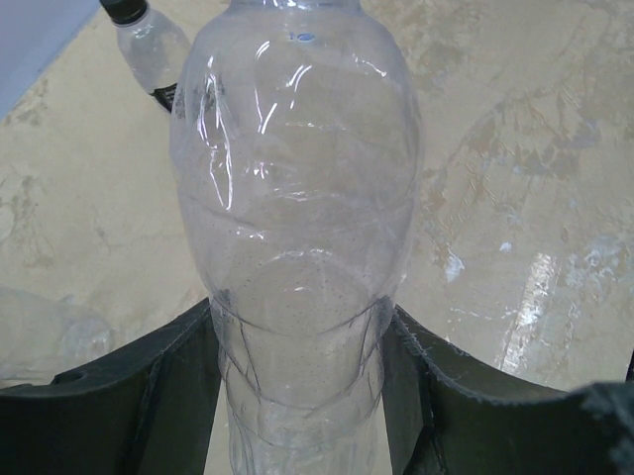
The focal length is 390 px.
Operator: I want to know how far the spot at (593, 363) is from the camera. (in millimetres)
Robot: 282
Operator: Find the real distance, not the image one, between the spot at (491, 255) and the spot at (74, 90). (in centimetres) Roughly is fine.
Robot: 52
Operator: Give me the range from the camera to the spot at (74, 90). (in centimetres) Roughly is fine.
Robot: 48
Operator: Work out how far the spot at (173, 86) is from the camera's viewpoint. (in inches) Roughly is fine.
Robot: 13
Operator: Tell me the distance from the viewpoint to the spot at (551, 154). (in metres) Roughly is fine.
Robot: 0.35
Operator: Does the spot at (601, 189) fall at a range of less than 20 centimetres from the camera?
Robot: No.
